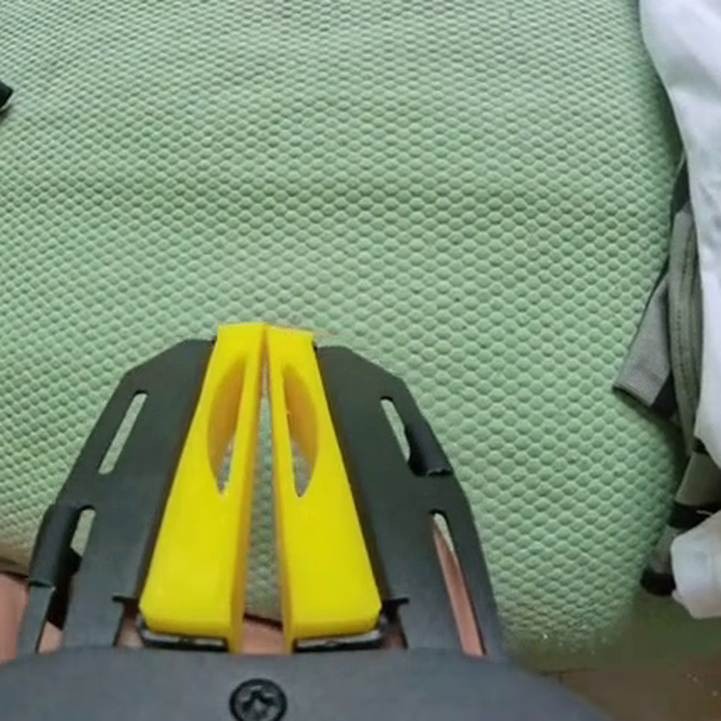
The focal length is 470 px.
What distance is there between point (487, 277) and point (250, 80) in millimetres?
189

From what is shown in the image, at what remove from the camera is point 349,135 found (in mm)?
255

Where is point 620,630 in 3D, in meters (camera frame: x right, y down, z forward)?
(0.162, 0.159, 0.236)

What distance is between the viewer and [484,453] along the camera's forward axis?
236 millimetres

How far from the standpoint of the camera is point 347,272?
24.9cm

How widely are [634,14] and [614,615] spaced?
40.2 cm

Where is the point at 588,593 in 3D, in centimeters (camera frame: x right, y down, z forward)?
(13.2, 12.8, 23.2)

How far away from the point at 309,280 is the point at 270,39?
0.172m

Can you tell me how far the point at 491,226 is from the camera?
25.0 centimetres

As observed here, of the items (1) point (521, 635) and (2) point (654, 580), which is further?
(1) point (521, 635)

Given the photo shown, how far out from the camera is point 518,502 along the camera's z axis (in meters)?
0.234

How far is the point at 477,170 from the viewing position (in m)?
0.251

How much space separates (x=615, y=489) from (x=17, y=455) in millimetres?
346

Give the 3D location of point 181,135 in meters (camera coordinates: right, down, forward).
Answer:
(-0.107, -0.140, 0.254)

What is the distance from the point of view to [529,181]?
25.0 cm

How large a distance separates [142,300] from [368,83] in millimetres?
189

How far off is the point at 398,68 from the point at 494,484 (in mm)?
247

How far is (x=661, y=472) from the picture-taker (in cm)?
23.3

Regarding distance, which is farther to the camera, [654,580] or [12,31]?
[12,31]

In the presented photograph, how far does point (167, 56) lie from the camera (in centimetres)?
25.9
